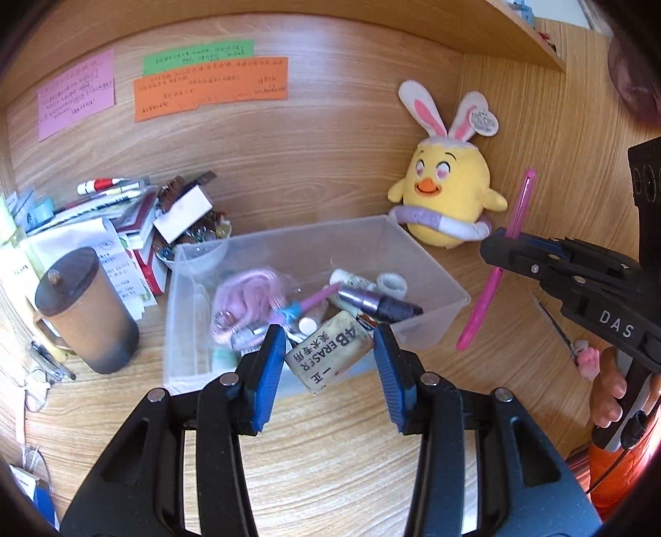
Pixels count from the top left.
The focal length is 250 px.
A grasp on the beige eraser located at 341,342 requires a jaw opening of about 23 mm.
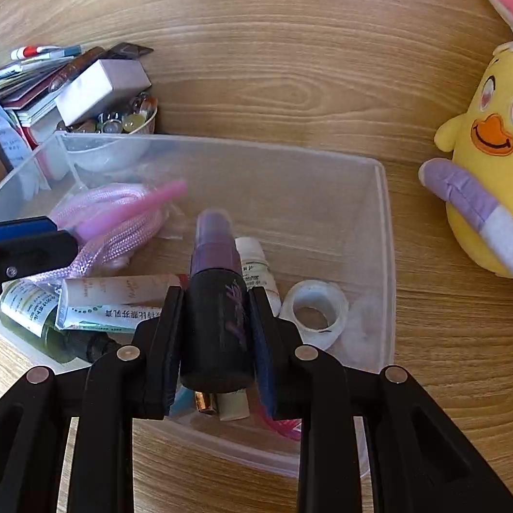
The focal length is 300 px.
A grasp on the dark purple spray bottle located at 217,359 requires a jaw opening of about 22 mm.
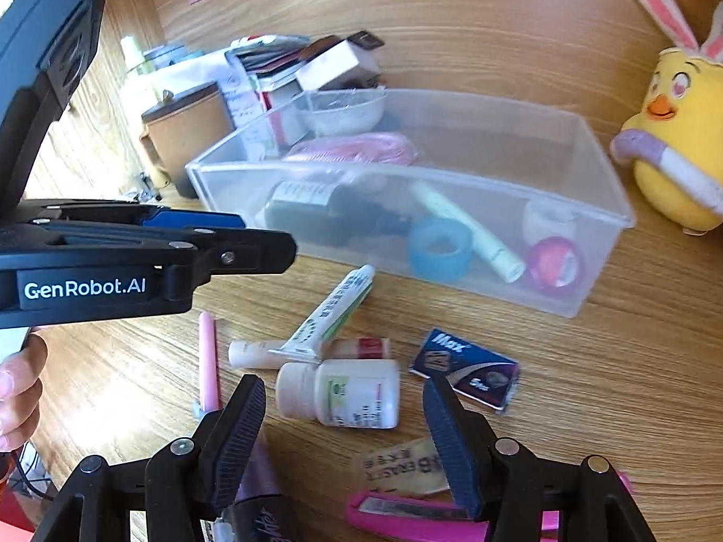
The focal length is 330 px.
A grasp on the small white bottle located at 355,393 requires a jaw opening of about 27 mm.
